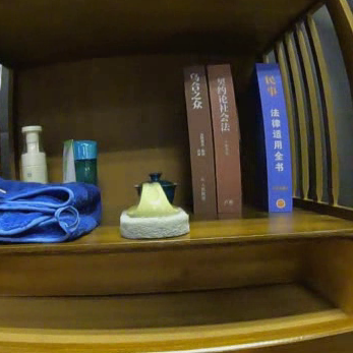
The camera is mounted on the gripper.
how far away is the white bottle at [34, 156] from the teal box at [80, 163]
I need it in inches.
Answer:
Approximately 3.3 inches.
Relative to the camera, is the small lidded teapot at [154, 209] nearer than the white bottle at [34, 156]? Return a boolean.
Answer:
True
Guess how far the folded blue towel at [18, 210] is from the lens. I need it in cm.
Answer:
Somewhere near 32.4 centimetres.
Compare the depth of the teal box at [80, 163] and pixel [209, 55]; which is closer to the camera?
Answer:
The closer one is the teal box at [80, 163].
